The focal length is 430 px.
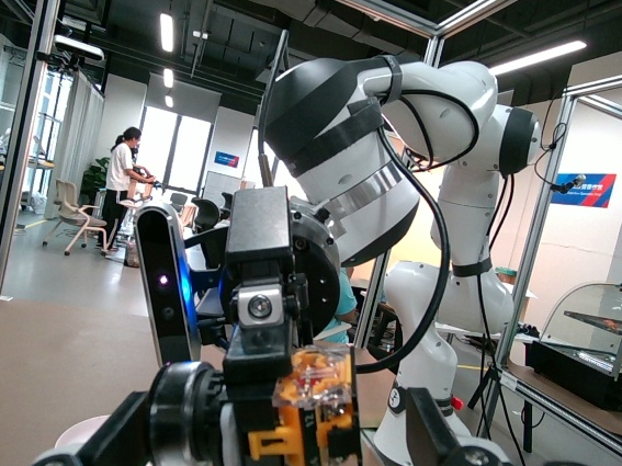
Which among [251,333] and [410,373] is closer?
[251,333]

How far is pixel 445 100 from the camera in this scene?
0.507m

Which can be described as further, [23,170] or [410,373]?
[23,170]

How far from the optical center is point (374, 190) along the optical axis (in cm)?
36.1

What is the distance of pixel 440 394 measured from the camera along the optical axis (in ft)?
2.702

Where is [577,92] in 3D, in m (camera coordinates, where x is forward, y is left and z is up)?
(1.592, -1.002, 0.528)

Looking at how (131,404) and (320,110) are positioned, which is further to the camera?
(320,110)

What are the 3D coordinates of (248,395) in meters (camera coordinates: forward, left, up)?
(0.130, 0.019, -0.050)

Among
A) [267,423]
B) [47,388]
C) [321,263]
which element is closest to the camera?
[267,423]

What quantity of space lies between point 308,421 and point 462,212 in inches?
24.07

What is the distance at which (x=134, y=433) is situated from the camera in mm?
132

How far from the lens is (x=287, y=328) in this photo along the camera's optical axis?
0.147 meters

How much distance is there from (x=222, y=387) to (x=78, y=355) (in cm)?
97.3

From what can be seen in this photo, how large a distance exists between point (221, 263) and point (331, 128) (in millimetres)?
168

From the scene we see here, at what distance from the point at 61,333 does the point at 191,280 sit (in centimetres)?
99.3

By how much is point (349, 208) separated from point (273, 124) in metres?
0.097

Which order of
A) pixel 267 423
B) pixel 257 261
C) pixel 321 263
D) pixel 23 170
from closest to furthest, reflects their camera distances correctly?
pixel 267 423 < pixel 257 261 < pixel 321 263 < pixel 23 170

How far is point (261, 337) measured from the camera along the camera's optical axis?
14.2 centimetres

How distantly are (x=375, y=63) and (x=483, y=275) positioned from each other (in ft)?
1.385

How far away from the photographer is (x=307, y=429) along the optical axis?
0.129 meters

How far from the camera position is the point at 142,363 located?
3.226 feet

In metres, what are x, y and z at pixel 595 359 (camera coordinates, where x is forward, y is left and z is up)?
(1.668, -1.125, -0.500)

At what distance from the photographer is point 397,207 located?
1.183 ft
